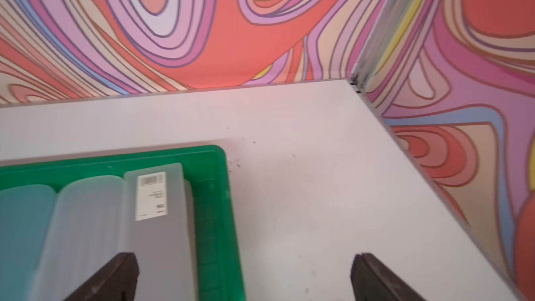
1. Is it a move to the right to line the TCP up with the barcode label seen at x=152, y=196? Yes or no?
no
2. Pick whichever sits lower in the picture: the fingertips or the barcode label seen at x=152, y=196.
the fingertips
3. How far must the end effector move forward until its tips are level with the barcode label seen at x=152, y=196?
roughly 6.0 inches
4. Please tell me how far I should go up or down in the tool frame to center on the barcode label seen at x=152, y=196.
down: 3.6 inches
